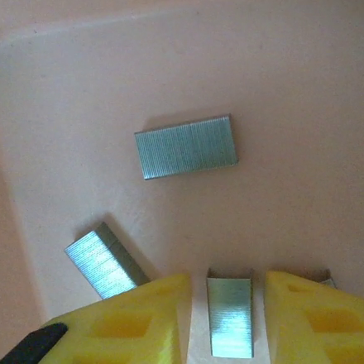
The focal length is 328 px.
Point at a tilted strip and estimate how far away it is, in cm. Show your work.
Pixel: (107, 258)
Edges: (87, 280), (126, 250)
Size in pixels = sqrt((126 - 87)**2 + (280 - 250)**2) = 49 px
Physical size ~ 1.4 cm
Distance = focal length * physical size / size in pixels = 328 * 1.4 / 49 = 9.4 cm
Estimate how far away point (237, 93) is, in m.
0.083
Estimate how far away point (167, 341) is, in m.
0.063
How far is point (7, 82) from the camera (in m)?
0.089
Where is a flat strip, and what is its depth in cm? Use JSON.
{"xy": [186, 147], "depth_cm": 8.5}
